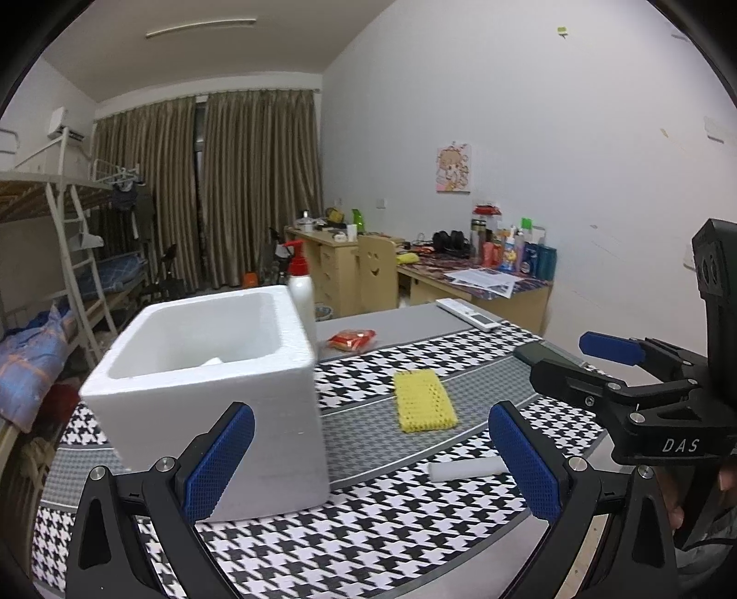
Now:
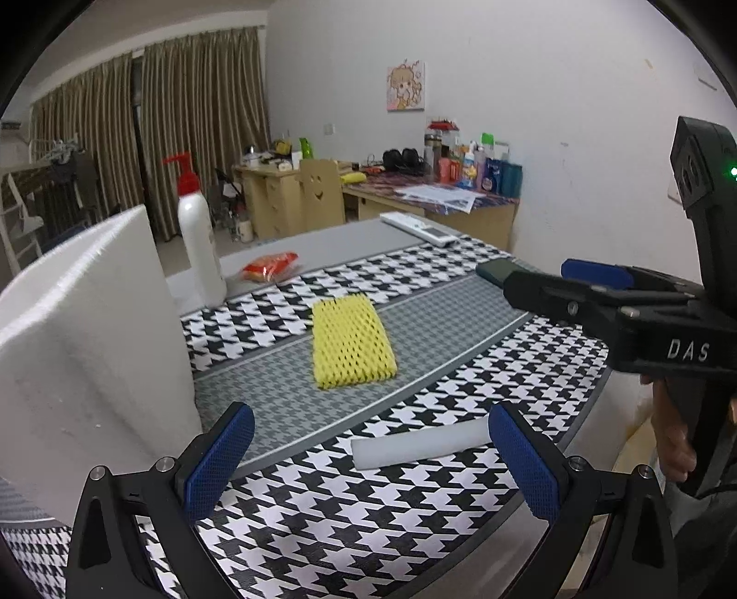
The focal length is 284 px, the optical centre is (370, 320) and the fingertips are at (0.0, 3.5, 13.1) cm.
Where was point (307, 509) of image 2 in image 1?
[398, 506]
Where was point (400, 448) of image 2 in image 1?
[459, 470]
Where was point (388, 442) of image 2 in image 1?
[451, 466]
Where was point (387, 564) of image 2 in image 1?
[450, 540]
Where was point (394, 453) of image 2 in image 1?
[455, 473]
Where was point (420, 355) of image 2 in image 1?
[472, 413]
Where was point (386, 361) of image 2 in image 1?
[450, 416]
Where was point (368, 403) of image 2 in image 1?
[437, 443]
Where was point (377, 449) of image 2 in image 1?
[443, 470]
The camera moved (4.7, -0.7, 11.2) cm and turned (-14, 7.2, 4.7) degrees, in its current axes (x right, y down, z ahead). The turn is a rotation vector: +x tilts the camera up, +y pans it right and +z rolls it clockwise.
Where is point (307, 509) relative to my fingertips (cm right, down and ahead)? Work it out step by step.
In image 1: (398, 506)
Lens distortion: significant, but it mostly cancels in the depth
Corrected for the turn = (398, 506) rotated by (14, -7.2, -4.7) degrees = (372, 417)
Shift in y = 417 - 509 = -92 px
Pixels from centre = 417 - 320 = 97 px
Depth = (focal length * move down - pixels from centre * move ahead) / shift = (284 * (-0.7) - 97 * 11.2) / (-92) = (-198.8 - 1086.4) / (-92) = -1285.2 / (-92) = 14.0 cm
Right of the camera: about -3.8 cm
Down from the camera: about 11.3 cm
From the fingertips = (right, down, depth) - fingertips = (-3.8, 11.3, 14.0) - (0.0, 3.5, 13.1) = (-3.8, 7.8, 0.9) cm
Between the fingers? no
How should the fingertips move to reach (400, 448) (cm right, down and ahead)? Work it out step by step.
In image 1: (459, 470)
Lens distortion: too large to triangulate
Depth by eye: about 17.7 cm
Right of the camera: about 2.0 cm
Down from the camera: about 8.6 cm
From the fingertips = (right, down, depth) - fingertips = (2.0, 8.6, 17.7) - (0.0, 3.5, 13.1) = (2.0, 5.1, 4.6) cm
Between the fingers? no
